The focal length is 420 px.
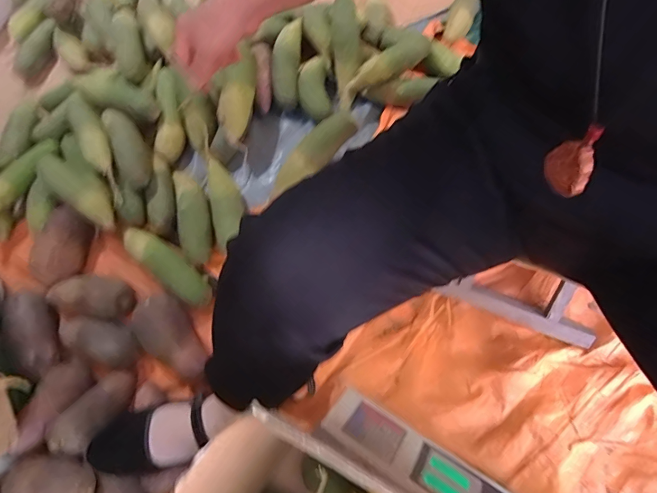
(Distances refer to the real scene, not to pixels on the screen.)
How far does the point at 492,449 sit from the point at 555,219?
40.4 cm

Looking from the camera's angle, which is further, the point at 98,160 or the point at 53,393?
the point at 98,160

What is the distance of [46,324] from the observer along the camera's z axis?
697mm

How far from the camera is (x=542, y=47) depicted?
0.354m

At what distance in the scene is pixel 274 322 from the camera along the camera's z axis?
0.282 m

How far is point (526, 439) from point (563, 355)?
14.3cm

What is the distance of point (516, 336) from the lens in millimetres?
659

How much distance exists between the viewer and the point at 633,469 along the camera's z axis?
0.570 meters

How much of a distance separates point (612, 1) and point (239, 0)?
0.371 metres

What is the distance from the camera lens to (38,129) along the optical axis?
885 mm

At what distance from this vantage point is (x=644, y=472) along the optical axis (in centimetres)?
56.4

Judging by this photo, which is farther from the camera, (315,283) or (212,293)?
(212,293)

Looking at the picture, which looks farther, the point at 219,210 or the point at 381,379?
the point at 219,210

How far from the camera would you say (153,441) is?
540mm

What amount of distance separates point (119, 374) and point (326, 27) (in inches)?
30.31

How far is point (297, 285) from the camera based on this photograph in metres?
0.286

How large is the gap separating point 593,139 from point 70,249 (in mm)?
816

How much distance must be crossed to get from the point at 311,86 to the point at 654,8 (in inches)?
30.17

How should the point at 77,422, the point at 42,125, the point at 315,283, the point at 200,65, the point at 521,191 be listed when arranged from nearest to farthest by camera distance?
the point at 315,283
the point at 521,191
the point at 200,65
the point at 77,422
the point at 42,125

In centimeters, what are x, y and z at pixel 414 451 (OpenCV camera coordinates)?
(11.9, 28.5, 57.3)

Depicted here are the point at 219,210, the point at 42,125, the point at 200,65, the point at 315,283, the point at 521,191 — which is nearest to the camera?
the point at 315,283

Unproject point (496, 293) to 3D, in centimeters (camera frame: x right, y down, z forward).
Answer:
(27.2, 7.6, 66.7)

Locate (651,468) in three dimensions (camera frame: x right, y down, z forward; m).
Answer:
(0.448, 0.309, 0.564)
